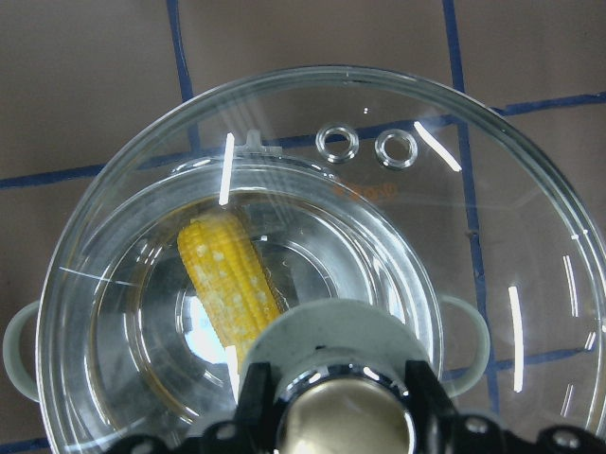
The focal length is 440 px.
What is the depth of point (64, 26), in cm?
37.5
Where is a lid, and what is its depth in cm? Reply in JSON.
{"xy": [280, 175], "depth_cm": 24.3}
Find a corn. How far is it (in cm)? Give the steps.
Position in the image: (220, 257)
Edge pixels: (201, 300), (264, 270)
Size in the image = √((264 - 201)² + (300 - 270)²) = 70 px
Real size ≈ 4.9 cm
Depth = focal length · real size / size in the image = 440 · 4.9 / 70 = 30.8 cm
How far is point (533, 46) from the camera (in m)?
0.397
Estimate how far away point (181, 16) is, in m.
0.380
